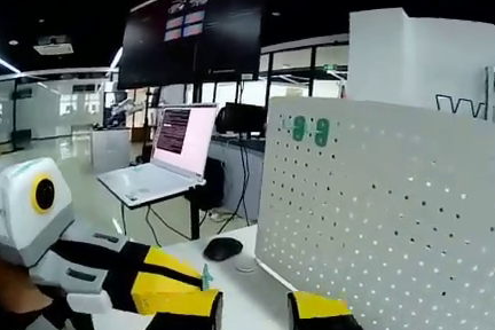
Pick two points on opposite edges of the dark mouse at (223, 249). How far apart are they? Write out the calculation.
Physical size ≈ 9.0 cm
Edges: (205, 249), (242, 249)
Size in the image = 242 - 205 = 37 px
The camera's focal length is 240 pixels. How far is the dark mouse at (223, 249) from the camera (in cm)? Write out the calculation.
Distance = focal length * physical size / size in the image = 240 * 9.0 / 37 = 58.4 cm
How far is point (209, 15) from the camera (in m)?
0.57
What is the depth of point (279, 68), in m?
4.50
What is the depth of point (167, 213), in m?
2.61
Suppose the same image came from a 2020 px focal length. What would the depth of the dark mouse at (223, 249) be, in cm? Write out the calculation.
Distance = focal length * physical size / size in the image = 2020 * 9.0 / 37 = 491.4 cm
